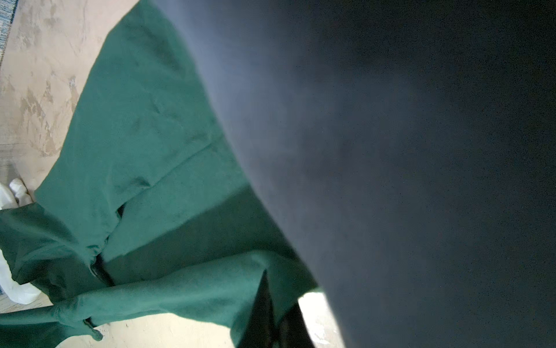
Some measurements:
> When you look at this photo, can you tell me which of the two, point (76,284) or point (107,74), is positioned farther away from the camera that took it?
Point (76,284)
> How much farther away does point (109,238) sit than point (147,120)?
3.3 inches
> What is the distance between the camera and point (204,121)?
6.4 inches
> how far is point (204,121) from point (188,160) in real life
1.5 inches
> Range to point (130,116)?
7.6 inches
